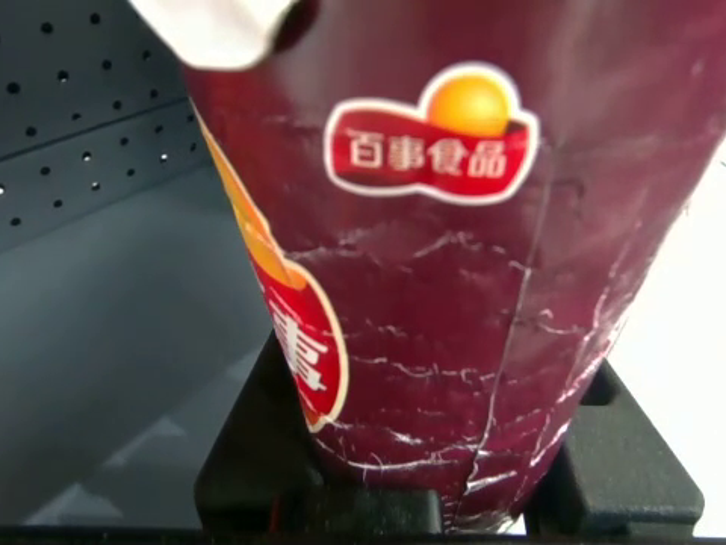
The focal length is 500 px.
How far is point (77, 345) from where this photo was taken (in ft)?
0.893

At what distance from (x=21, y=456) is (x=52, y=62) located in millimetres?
203

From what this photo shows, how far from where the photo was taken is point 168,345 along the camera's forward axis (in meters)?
0.282

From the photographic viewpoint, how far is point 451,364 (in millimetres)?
55

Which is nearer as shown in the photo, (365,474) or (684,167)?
(684,167)

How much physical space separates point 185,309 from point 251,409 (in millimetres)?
235

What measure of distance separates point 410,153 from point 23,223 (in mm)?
343

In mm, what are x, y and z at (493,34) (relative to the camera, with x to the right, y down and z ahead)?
(9, -17, 35)

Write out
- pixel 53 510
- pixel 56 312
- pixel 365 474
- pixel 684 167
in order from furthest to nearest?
pixel 56 312 > pixel 53 510 > pixel 365 474 > pixel 684 167

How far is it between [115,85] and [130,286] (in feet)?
0.406

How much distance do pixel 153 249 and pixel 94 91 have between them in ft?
0.325

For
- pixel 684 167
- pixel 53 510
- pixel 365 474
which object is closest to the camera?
pixel 684 167

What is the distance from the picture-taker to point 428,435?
2.51 inches

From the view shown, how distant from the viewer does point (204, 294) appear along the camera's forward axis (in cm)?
31.2

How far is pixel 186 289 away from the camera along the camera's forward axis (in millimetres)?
311

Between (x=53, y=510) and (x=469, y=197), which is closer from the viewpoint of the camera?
(x=469, y=197)

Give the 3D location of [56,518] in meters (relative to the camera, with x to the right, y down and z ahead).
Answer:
(-0.129, 0.104, 0.212)

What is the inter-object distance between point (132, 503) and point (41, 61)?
231 millimetres

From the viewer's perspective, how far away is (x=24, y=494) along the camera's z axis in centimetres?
21.8

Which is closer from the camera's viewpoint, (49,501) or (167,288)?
(49,501)

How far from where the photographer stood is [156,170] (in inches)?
14.45

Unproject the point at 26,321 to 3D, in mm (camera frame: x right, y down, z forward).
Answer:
(-183, 27, 277)

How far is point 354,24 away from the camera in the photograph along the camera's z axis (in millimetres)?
36
